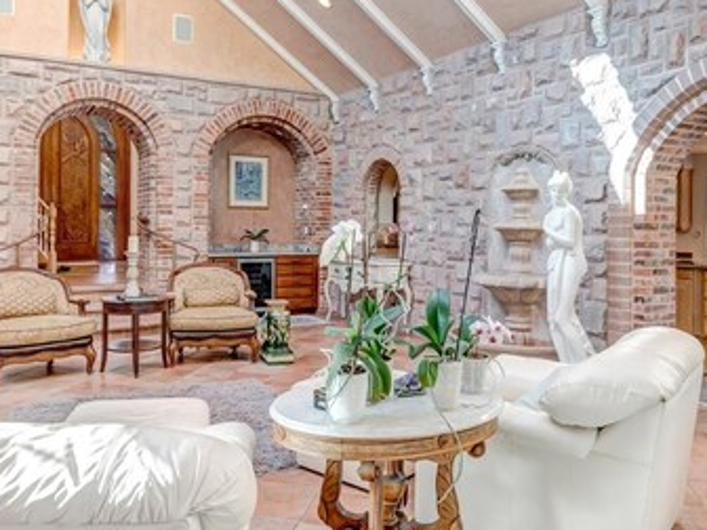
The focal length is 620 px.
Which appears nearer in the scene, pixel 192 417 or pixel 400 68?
pixel 192 417

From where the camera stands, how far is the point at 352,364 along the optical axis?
184 cm

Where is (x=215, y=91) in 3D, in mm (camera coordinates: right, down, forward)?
(-1804, -2264, 7889)

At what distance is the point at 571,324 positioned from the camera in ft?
15.4

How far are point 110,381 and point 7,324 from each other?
0.91 m

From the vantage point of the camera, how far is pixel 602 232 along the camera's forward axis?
5156 millimetres

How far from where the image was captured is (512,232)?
18.8 ft

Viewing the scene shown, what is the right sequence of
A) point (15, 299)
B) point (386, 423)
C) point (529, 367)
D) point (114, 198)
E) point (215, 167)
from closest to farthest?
point (386, 423), point (529, 367), point (15, 299), point (215, 167), point (114, 198)

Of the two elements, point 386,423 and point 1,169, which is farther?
point 1,169

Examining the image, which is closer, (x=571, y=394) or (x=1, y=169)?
(x=571, y=394)

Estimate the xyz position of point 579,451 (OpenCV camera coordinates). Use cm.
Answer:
(76, 62, 221)

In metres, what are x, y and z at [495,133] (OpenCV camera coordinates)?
(1.38, -1.30, 6.12)

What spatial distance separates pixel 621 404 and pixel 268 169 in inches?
294

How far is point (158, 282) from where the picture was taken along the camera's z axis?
25.1 ft

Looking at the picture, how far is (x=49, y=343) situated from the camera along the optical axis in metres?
4.90

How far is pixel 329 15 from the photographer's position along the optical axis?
23.4 feet

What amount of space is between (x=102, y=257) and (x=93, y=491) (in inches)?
419

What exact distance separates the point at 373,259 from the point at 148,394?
3.78 meters

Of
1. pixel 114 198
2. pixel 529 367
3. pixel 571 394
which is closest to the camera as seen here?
pixel 571 394

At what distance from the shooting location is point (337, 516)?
2.10 metres

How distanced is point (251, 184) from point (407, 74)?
2.85 m

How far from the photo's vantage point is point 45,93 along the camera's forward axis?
684 centimetres

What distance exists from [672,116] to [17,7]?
6.70m
